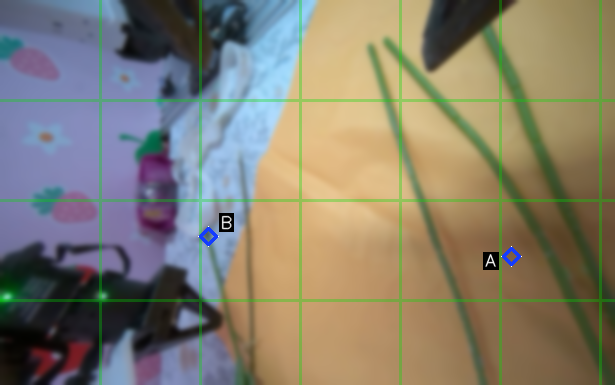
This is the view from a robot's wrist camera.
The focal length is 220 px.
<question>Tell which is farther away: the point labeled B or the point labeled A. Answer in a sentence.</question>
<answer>When the point labeled B and the point labeled A are compared by camera distance, the farther is the point labeled B.</answer>
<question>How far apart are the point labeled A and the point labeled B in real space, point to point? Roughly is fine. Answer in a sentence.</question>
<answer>In the real scene, the point labeled A and the point labeled B are separated by 40cm, point to point.</answer>
